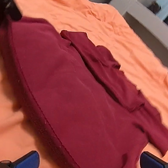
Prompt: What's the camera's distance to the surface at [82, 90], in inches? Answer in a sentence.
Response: Looking through the camera, the surface at [82, 90] is about 9.5 in away.

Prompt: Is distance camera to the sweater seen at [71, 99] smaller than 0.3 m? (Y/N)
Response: Y.

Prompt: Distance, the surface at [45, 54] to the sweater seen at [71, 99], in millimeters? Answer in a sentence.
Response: In the real scene, the surface at [45, 54] and the sweater seen at [71, 99] are separated by 79 mm, point to point.

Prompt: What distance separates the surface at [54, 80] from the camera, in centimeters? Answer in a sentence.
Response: The surface at [54, 80] appears at a camera distance of 21.4 cm.

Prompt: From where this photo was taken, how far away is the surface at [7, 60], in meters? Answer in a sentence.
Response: The distance between the lens and the surface at [7, 60] is 0.192 m.

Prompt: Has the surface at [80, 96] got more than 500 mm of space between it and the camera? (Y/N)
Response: N.

